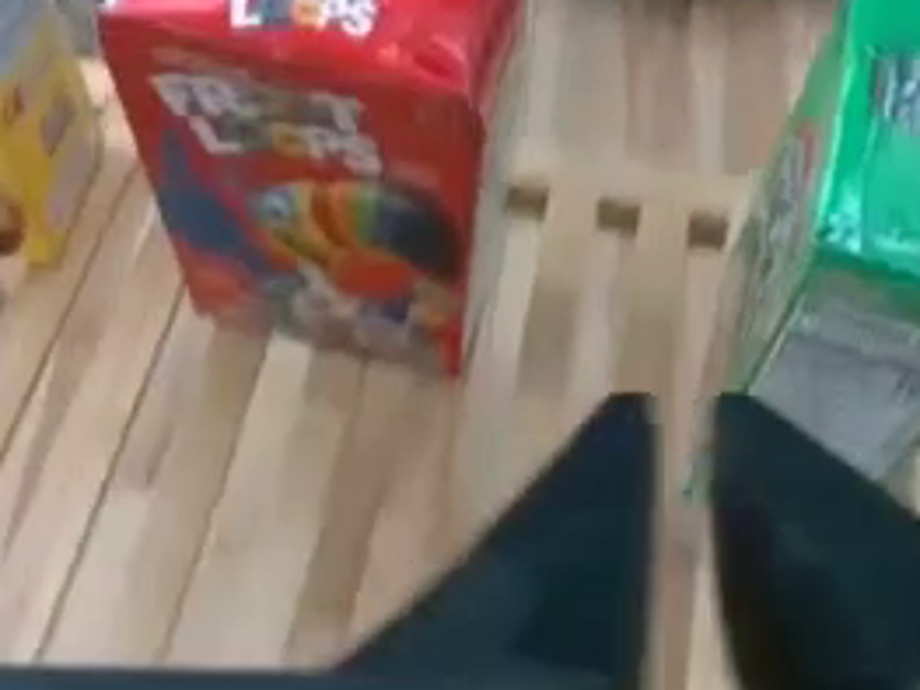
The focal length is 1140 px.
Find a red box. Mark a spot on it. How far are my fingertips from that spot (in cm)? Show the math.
Where the fingertips would meet: at (694, 449), depth: about 11.0 cm
Red box: at (313, 8), depth: about 20.6 cm
Forward = object depth - fingertip depth = 20.6 - 11.0 = 9.6 cm
Right of the fingertips: about -6.0 cm
Down from the fingertips: about -6.3 cm
Total distance = sqrt(forward^2 + right^2 + down^2) = sqrt(9.6^2 + (-6.0)^2 + (-6.3)^2) = 13.0 cm
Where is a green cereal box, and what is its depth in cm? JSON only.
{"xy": [897, 225], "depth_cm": 19.4}
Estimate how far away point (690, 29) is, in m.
0.614
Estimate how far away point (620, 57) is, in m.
0.597
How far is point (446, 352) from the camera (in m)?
0.286
